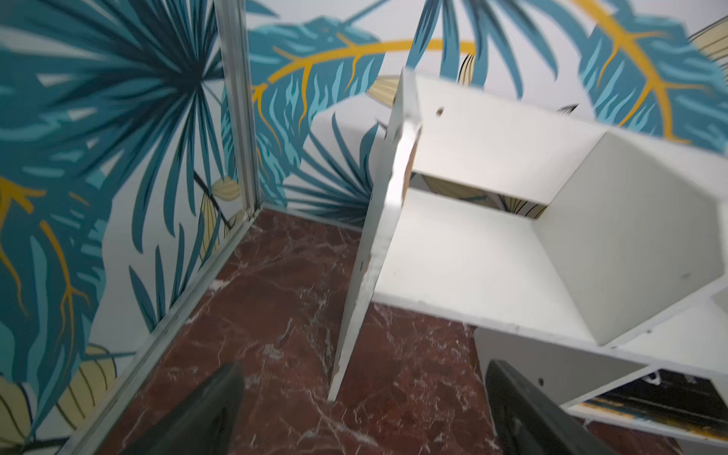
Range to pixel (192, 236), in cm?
46 centimetres, roughly.

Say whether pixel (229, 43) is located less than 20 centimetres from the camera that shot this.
no

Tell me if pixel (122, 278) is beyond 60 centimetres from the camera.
no

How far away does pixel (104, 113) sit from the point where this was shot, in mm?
Maybe 266 millimetres.

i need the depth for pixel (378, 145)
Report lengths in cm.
Estimated at 51 centimetres.

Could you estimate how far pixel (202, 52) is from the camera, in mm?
Roughly 381 millimetres from the viewpoint.

